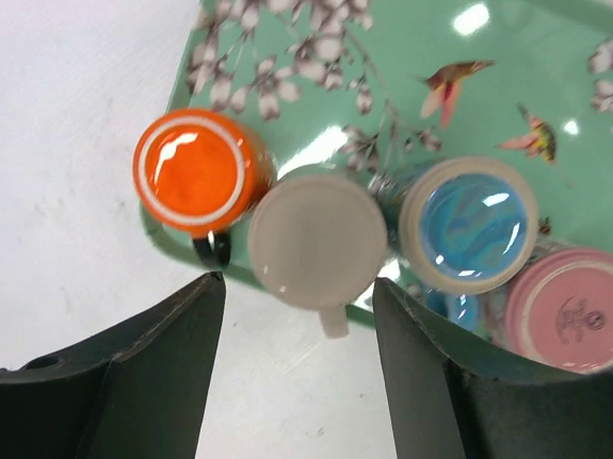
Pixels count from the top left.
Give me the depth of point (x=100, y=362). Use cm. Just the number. 7.3
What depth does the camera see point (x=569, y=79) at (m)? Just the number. 0.342
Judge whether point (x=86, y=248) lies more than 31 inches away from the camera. No.
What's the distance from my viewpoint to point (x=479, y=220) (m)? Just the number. 0.243
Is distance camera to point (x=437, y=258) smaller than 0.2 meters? No.
